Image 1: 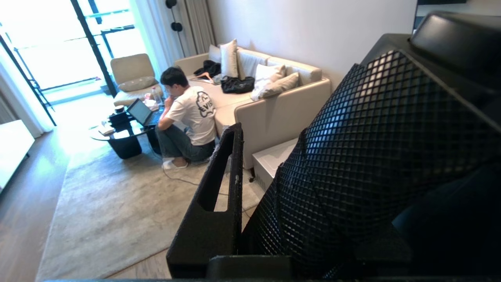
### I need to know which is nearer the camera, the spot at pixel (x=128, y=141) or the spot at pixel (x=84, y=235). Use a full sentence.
Of the spot at pixel (x=128, y=141) and the spot at pixel (x=84, y=235), nearest the camera position is the spot at pixel (x=84, y=235).

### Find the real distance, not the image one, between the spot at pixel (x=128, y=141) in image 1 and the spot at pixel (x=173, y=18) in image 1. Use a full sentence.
The distance separating the spot at pixel (x=128, y=141) in image 1 and the spot at pixel (x=173, y=18) in image 1 is roughly 2.07 meters.

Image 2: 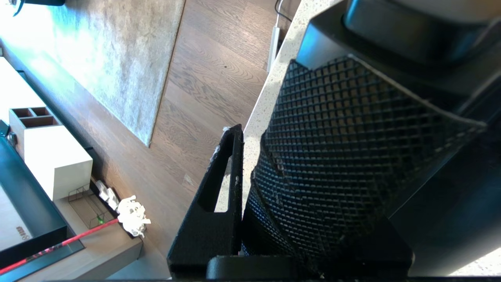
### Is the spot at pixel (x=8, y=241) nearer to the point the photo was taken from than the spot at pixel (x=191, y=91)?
Nope.

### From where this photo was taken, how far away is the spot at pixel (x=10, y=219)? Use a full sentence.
In camera coordinates, the spot at pixel (x=10, y=219) has a depth of 2.17 meters.

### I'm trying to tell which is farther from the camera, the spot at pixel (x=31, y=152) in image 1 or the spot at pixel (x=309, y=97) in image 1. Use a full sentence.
Measured from the camera, the farther of the spot at pixel (x=31, y=152) in image 1 and the spot at pixel (x=309, y=97) in image 1 is the spot at pixel (x=31, y=152) in image 1.

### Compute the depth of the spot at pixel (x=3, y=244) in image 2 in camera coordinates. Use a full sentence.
The spot at pixel (x=3, y=244) in image 2 is at a depth of 2.00 meters.

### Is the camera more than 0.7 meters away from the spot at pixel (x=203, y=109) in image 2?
Yep.

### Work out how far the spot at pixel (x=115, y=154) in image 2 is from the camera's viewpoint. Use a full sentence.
By my estimate, the spot at pixel (x=115, y=154) in image 2 is 2.40 meters from the camera.

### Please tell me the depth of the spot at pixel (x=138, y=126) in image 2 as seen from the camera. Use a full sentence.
In camera coordinates, the spot at pixel (x=138, y=126) in image 2 has a depth of 2.09 meters.

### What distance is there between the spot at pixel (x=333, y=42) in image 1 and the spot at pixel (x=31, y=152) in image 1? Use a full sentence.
The 3D distance between the spot at pixel (x=333, y=42) in image 1 and the spot at pixel (x=31, y=152) in image 1 comes to 4.07 meters.

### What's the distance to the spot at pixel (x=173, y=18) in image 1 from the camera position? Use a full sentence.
The spot at pixel (x=173, y=18) in image 1 appears at a camera distance of 3.71 meters.

